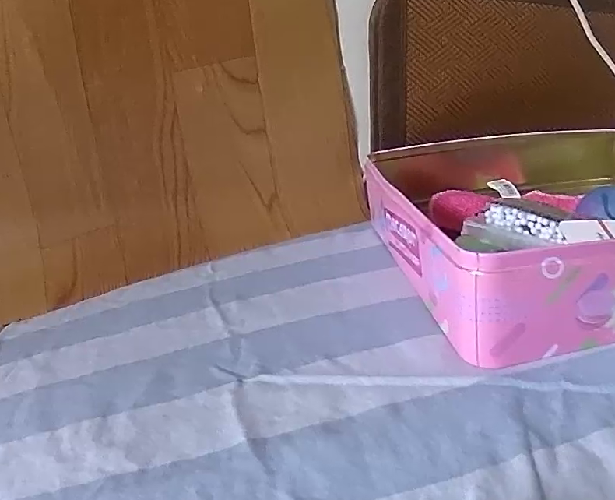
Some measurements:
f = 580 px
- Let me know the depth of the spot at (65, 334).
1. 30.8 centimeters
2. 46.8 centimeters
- 2
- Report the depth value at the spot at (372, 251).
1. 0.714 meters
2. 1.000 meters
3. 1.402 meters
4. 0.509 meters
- 4
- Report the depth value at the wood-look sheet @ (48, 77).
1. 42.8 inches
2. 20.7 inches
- 2
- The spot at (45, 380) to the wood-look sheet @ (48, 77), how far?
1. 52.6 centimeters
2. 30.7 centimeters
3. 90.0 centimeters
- 2
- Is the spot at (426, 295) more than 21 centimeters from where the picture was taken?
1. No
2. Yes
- 2
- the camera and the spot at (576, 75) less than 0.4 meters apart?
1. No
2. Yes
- 1
